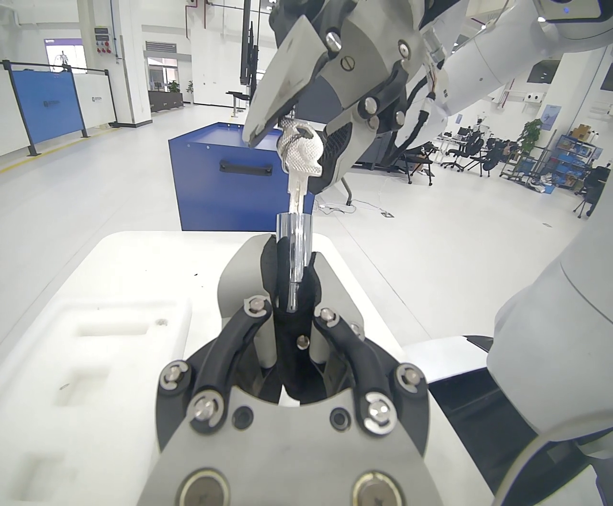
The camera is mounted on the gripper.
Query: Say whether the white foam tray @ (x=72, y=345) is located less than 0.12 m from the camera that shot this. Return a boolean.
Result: false
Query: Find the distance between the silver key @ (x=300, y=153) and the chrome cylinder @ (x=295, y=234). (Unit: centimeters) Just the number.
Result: 3.9
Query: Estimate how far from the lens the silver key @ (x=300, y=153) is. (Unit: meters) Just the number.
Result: 0.111
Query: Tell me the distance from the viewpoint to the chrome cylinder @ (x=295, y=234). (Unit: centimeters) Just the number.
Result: 11.4
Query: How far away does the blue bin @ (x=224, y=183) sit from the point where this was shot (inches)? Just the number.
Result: 25.2
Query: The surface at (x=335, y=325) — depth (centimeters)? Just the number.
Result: 8.2
